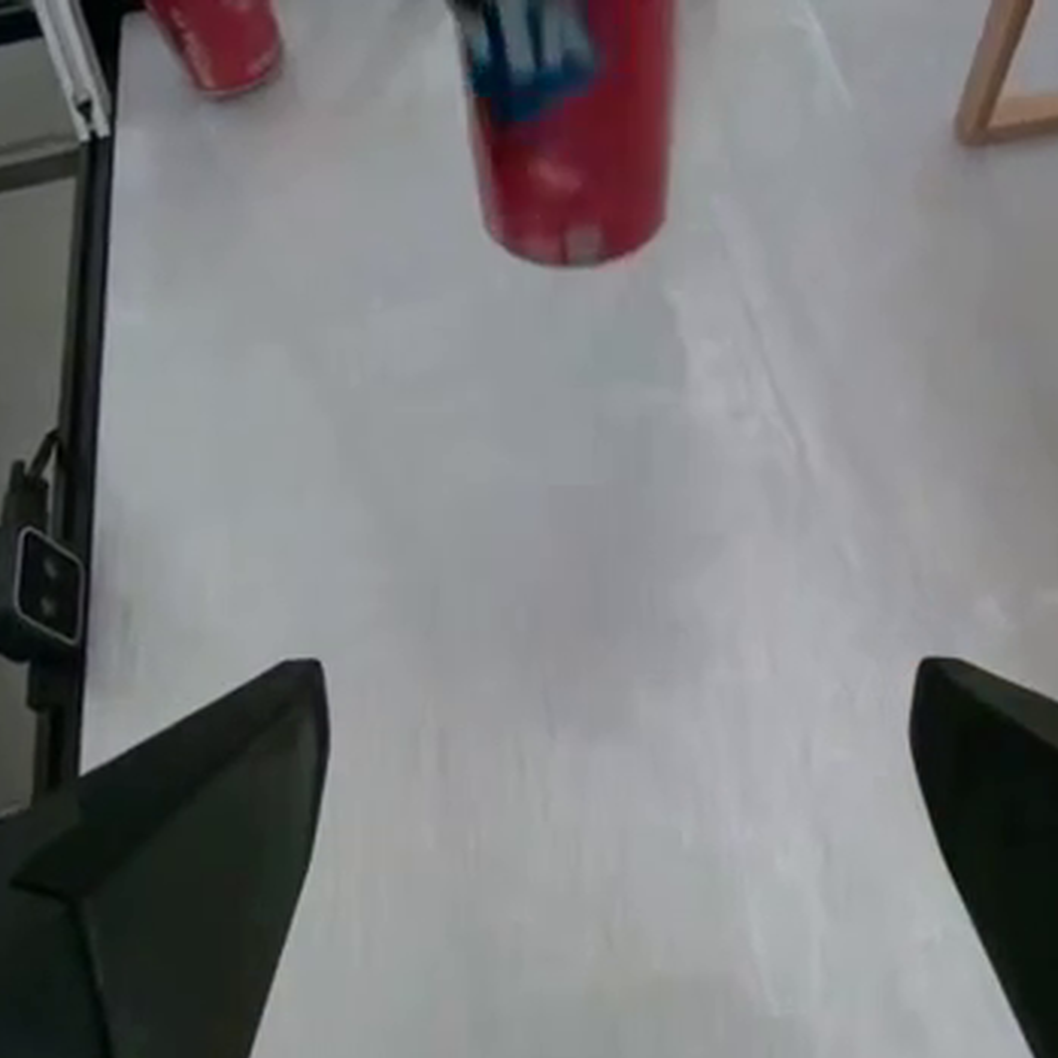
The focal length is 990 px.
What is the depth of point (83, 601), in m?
0.44
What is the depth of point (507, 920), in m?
0.37
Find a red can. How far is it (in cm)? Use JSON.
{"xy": [241, 62], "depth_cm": 55.8}
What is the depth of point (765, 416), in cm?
44.9
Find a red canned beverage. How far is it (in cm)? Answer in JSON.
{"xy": [571, 59], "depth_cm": 26.8}
